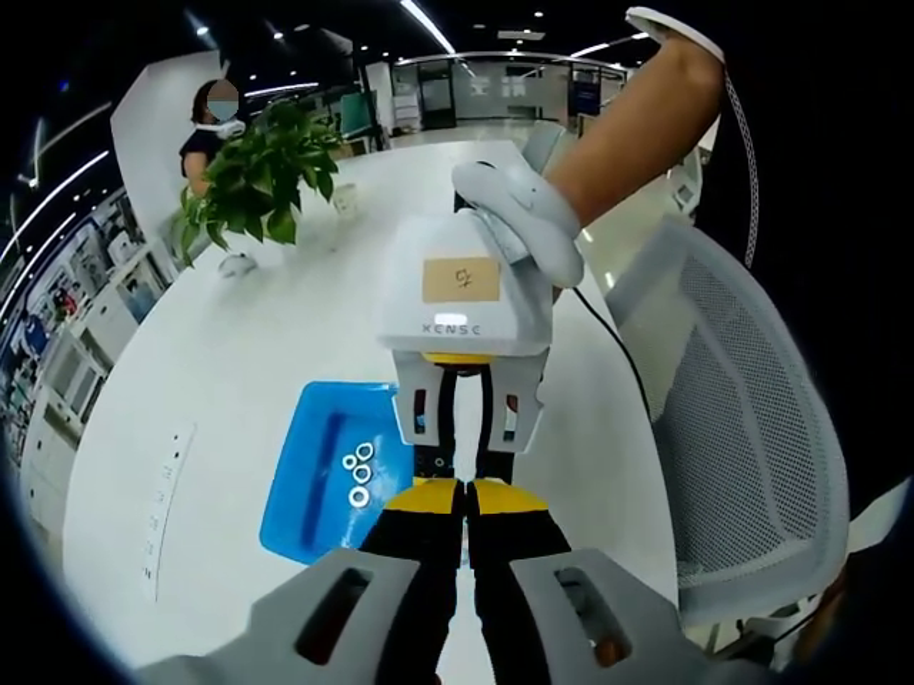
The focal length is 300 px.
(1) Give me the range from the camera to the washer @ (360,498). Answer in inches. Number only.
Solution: 9.3
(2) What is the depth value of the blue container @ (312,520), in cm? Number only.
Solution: 21.7
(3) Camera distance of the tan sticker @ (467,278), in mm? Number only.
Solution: 100
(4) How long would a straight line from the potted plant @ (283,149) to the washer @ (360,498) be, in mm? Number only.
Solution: 560
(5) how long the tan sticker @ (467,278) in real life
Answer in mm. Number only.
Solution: 26
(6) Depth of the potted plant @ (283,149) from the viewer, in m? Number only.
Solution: 0.385
